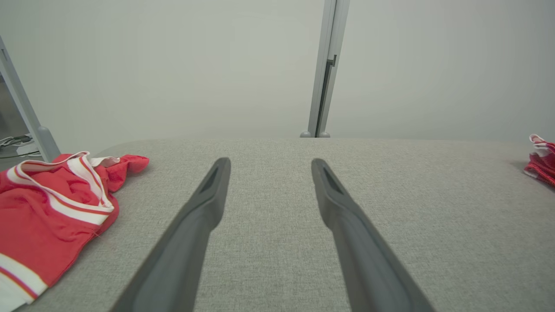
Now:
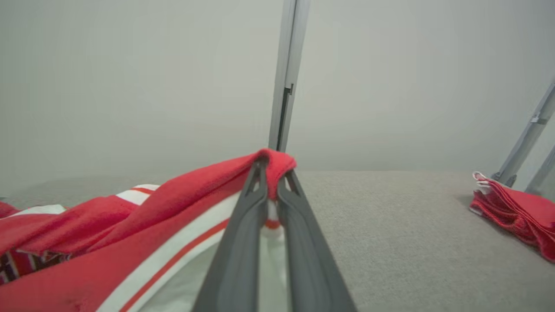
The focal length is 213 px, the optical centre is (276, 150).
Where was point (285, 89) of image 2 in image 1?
[328, 61]
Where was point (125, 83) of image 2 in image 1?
[181, 61]
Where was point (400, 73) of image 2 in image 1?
[451, 40]
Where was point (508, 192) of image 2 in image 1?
out of view
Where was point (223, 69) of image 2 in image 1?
[269, 43]
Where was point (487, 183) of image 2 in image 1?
[545, 145]
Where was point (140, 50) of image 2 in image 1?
[194, 29]
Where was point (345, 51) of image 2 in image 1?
[392, 18]
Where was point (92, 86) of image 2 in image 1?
[154, 64]
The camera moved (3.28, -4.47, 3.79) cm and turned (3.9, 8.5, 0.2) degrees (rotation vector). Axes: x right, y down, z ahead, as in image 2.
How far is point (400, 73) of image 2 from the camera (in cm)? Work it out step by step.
Match in image 1: (451, 40)
Lens distortion: too large to triangulate
Depth by eye ≈ 67.8 cm
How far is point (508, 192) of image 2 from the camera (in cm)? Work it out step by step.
Match in image 1: out of view, so can't triangulate
Depth by eye ≈ 33.8 cm
